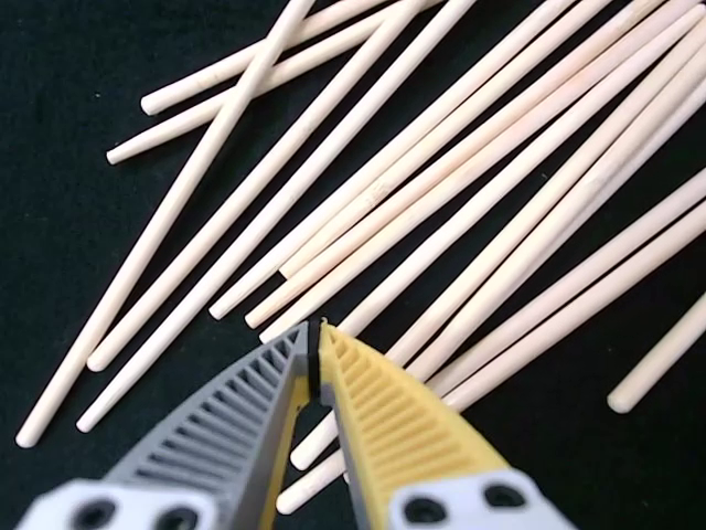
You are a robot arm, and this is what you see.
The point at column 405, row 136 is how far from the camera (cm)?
14.2
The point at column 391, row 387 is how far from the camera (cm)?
10.4
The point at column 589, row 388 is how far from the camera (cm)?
12.9
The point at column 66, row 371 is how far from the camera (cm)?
14.8
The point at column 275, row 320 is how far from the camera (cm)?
14.3
